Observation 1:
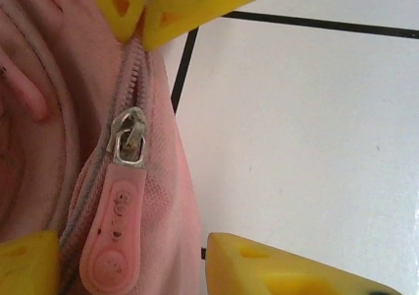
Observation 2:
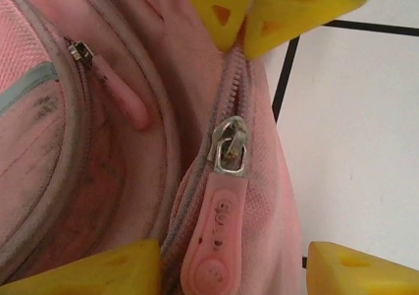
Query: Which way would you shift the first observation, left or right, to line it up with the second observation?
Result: right
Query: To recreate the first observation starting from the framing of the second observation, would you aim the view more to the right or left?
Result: right
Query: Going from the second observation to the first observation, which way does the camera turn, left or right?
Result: right
